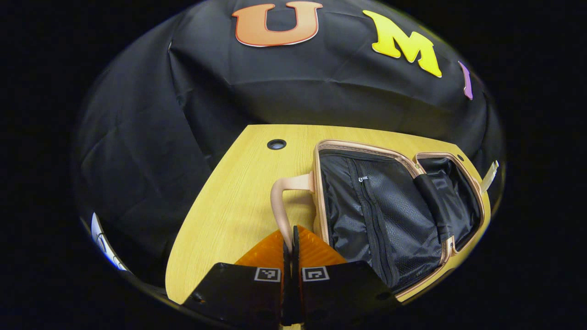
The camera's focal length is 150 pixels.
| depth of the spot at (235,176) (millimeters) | 284 |
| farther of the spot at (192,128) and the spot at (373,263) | spot at (192,128) |
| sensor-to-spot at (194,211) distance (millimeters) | 212 |
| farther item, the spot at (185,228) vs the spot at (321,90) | spot at (321,90) |
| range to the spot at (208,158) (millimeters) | 530 |
